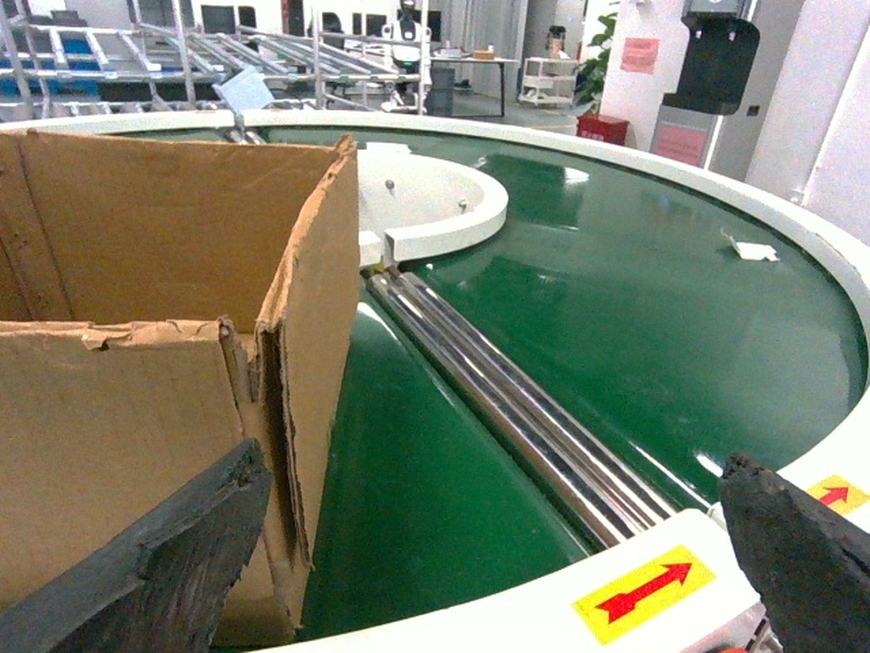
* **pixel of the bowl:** Can't see any bowl
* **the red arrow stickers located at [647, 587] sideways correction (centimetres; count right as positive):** 9.7
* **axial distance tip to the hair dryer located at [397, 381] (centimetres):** Hair dryer not found
